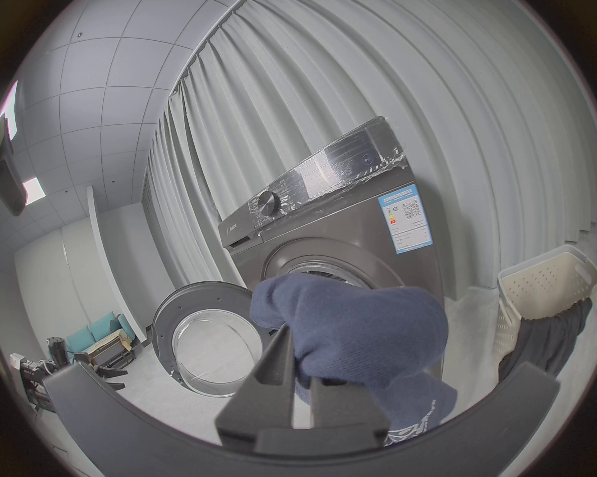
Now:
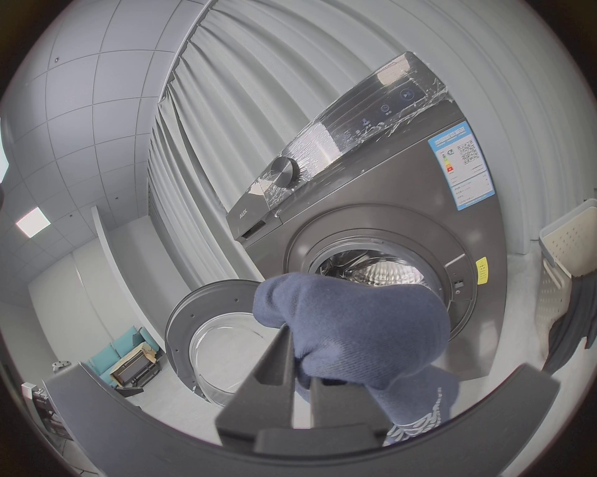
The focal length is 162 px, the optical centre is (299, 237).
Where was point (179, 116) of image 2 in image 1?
[187, 114]
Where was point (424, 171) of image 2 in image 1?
[372, 221]
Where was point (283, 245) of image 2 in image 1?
[263, 258]
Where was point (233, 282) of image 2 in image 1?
[219, 283]
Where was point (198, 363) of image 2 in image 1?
[179, 352]
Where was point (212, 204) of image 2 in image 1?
[206, 206]
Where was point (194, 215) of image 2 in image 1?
[187, 212]
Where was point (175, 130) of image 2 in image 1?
[181, 127]
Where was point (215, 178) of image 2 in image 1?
[212, 181]
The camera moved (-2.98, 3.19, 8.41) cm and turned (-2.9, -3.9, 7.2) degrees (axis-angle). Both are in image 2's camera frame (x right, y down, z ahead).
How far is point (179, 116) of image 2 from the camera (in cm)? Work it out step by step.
In image 1: (187, 114)
Lens distortion: too large to triangulate
Depth by eye ~ 114.2 cm
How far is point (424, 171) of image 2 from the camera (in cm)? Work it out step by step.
In image 1: (372, 221)
Lens distortion: too large to triangulate
Depth by eye ~ 18.2 cm
